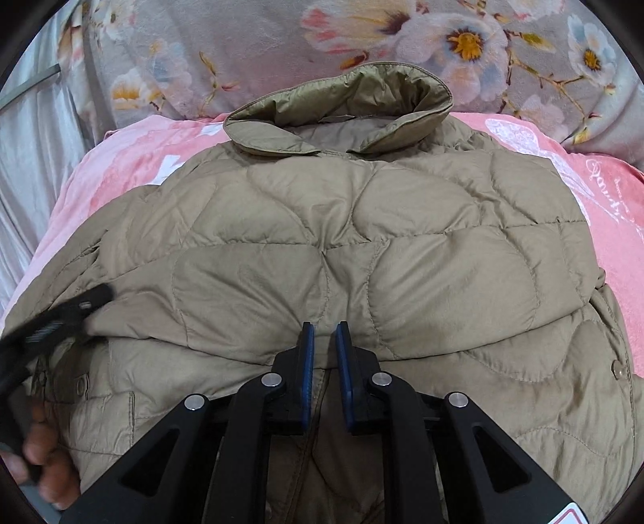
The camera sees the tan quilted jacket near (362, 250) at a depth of 131 mm.
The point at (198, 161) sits 263 mm from the camera.
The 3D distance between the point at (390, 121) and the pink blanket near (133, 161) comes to 458 mm.
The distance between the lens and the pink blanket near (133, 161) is 345 mm.
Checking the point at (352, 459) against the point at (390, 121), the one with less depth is the point at (352, 459).
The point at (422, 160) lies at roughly 180 mm from the camera.
